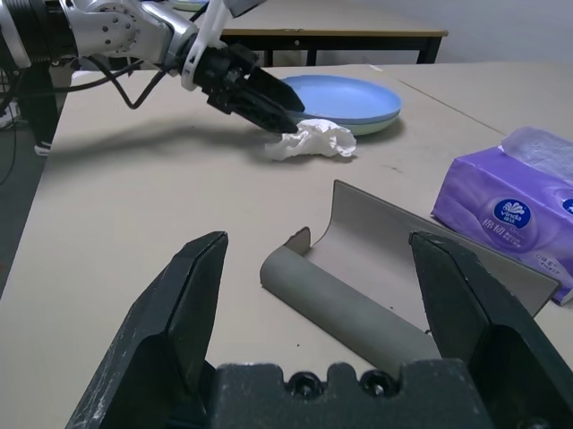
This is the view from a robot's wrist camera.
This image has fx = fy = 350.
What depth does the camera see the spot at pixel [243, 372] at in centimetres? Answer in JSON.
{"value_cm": 6.3}
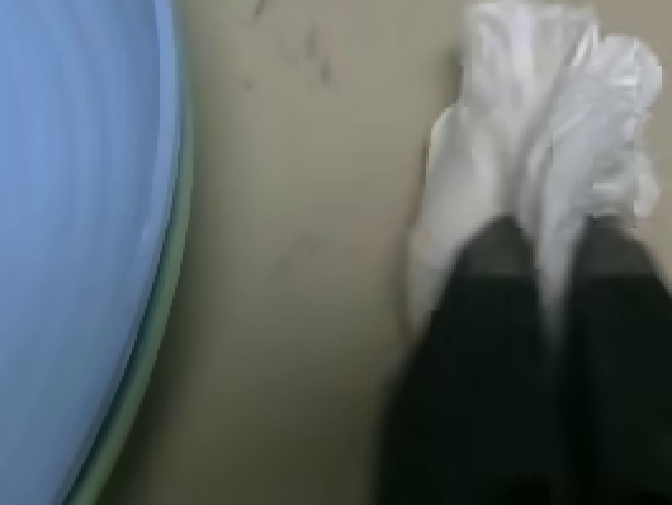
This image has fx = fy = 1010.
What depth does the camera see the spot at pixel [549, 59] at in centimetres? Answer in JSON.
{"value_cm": 13.3}
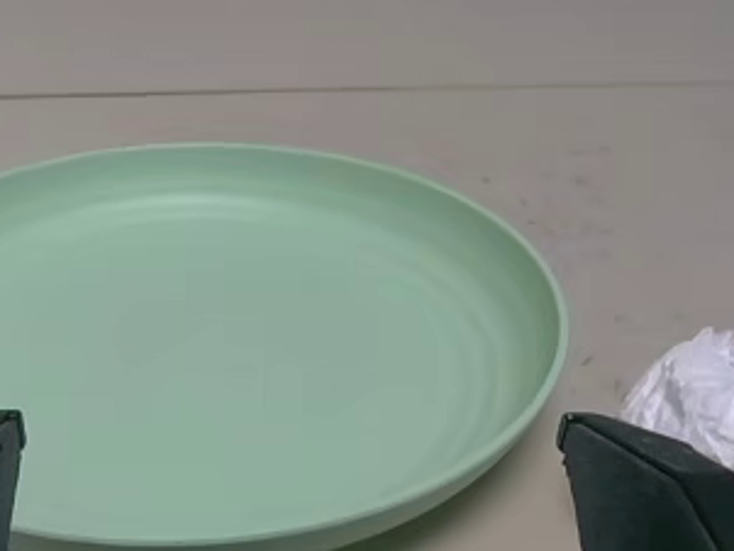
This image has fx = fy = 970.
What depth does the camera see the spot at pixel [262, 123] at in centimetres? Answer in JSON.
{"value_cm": 43.6}
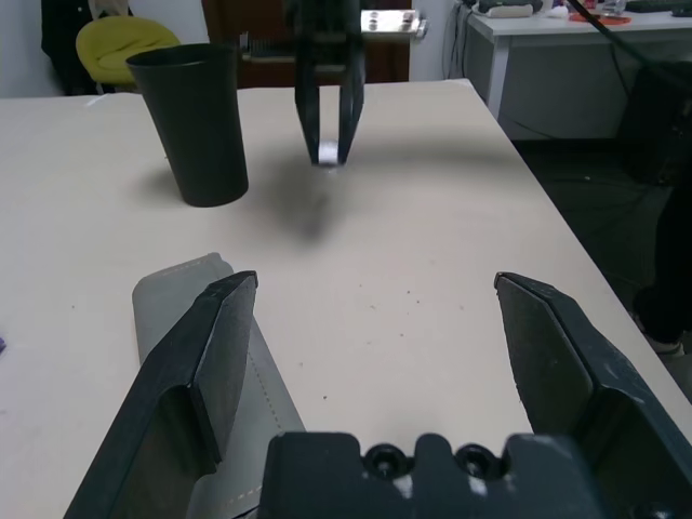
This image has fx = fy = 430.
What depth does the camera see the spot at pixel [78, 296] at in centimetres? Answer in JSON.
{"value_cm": 27.8}
